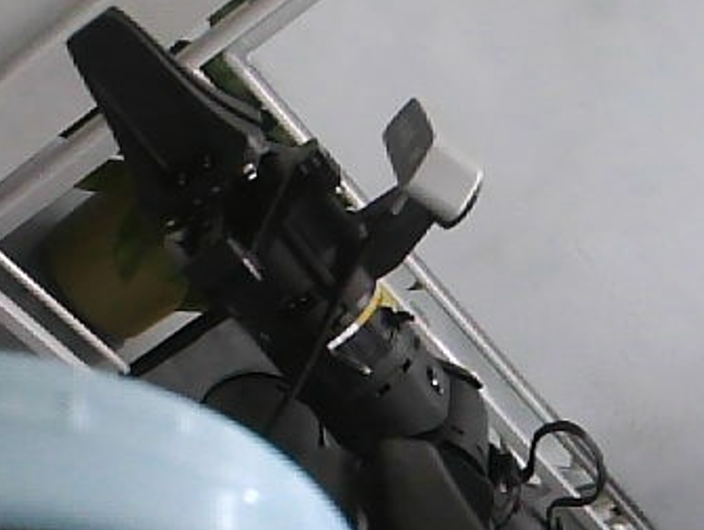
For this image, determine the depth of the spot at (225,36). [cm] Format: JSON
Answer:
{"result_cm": 105.1}
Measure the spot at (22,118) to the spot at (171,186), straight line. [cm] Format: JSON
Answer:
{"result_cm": 113.2}
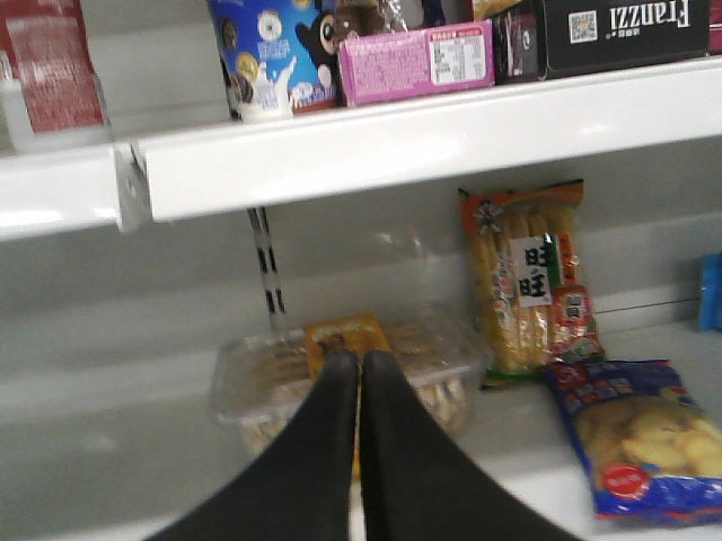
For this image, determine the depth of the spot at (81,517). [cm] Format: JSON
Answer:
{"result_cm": 47.6}
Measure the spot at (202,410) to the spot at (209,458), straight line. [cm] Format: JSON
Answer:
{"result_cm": 9.6}
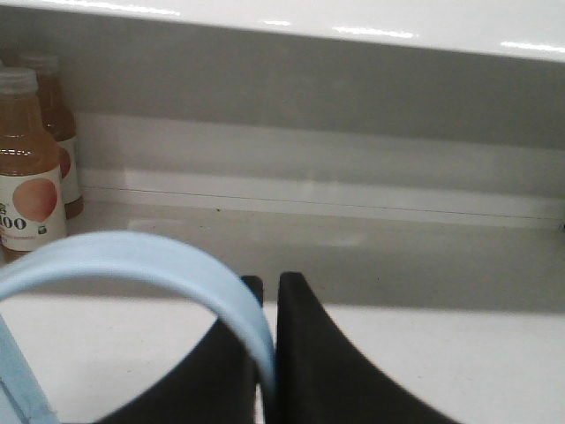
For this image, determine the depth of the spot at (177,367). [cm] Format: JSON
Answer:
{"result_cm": 7.1}
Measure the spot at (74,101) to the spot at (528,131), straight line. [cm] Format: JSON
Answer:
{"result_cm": 60.1}
